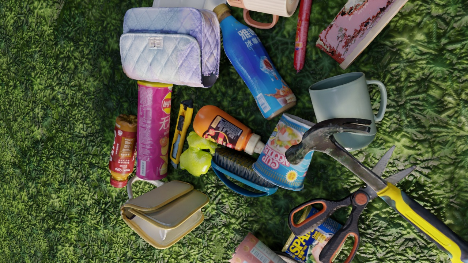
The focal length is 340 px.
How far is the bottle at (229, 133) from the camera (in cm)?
64.3
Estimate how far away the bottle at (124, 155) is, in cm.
78.2
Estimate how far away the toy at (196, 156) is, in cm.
70.4
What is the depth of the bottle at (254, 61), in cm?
59.0
